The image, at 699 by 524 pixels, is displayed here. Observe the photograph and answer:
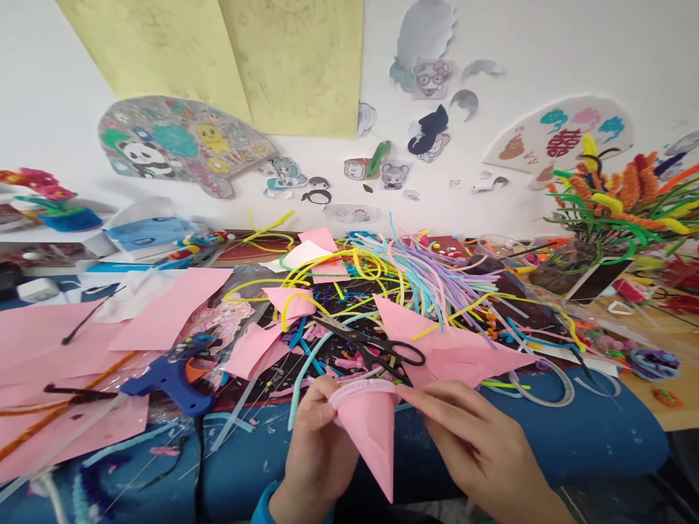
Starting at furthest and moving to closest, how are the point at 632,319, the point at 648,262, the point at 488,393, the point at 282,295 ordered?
1. the point at 648,262
2. the point at 632,319
3. the point at 282,295
4. the point at 488,393

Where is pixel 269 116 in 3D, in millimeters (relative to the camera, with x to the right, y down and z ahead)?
(-142, -351, 453)

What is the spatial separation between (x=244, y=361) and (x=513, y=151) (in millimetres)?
734

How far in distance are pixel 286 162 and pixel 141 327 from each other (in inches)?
18.73

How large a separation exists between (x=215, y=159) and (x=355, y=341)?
547 millimetres

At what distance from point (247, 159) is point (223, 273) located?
312 millimetres

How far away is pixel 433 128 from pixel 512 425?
1.977 ft

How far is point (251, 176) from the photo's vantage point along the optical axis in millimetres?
553

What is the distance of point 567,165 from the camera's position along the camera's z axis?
50.2 cm

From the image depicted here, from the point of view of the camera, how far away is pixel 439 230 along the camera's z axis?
0.664 metres

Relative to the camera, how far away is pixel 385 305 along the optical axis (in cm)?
38.8

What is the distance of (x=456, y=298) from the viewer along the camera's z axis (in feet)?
1.332

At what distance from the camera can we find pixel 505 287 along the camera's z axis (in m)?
0.463

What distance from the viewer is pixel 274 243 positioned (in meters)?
0.598

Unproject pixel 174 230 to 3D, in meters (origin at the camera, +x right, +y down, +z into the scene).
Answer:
(-0.384, -0.092, 0.560)

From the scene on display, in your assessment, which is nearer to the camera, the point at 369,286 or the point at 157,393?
the point at 157,393

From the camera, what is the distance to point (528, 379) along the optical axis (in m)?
0.306

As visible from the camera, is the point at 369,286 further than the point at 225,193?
No

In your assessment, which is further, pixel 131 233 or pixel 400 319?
pixel 131 233

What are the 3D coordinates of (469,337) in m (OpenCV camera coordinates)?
(0.196, 0.163, 0.351)

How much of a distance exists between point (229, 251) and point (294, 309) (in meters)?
0.331

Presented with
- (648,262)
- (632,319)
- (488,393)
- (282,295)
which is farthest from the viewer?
(648,262)

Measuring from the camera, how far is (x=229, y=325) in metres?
0.386
